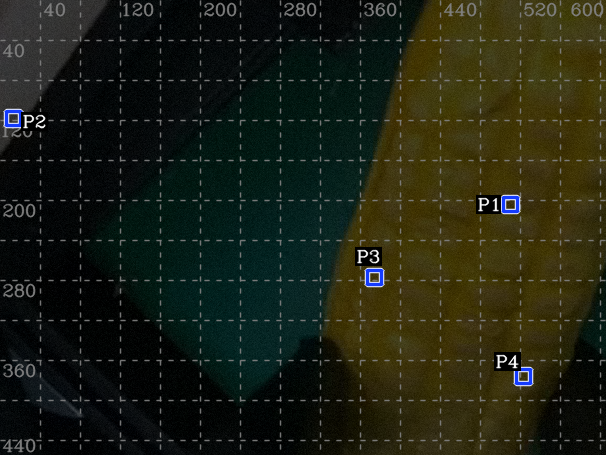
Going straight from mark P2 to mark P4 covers 10.9 cm.
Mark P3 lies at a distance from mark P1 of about 2.1 cm.
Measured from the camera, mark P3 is 9.1 cm away.
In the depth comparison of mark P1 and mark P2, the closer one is mark P1.
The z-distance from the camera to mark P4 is 8.9 cm.
